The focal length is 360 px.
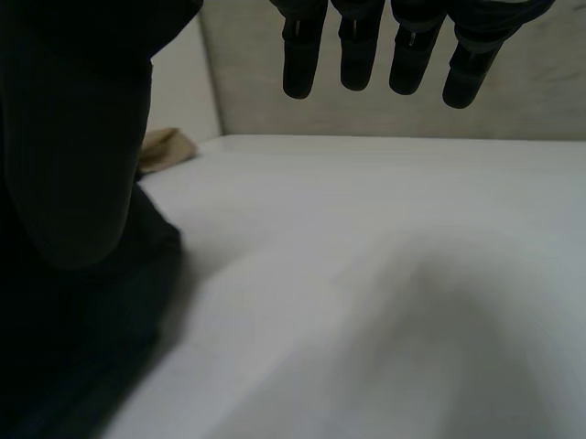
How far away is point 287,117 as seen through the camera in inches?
31.29

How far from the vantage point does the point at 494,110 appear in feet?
1.789

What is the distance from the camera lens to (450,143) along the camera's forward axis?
559mm

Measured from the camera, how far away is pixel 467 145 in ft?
1.736

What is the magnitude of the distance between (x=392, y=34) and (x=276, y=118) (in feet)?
1.008

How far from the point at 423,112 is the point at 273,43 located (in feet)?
1.121

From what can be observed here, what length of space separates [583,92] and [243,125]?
2.146 feet

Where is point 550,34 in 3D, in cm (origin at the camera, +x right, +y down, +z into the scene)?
(34.3, -24.0, 47.0)

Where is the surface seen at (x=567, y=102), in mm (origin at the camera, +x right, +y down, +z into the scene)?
(380, -156, 489)

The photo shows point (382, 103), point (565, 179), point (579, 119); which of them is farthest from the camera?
point (382, 103)

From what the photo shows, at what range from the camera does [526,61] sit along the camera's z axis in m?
0.496

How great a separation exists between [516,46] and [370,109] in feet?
0.795

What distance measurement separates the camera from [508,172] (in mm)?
403

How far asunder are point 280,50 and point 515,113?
0.449 meters

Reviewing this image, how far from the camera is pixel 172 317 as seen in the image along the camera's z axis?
0.793 feet

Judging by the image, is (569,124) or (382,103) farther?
(382,103)

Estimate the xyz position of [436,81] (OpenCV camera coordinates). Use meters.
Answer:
(0.236, -0.217, 0.578)

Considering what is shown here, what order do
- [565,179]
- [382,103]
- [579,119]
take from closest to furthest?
[565,179] → [579,119] → [382,103]

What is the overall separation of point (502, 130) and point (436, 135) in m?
0.099

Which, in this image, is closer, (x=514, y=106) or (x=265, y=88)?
(x=514, y=106)

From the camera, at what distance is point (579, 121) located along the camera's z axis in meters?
0.489

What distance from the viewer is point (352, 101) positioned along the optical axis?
0.684 metres
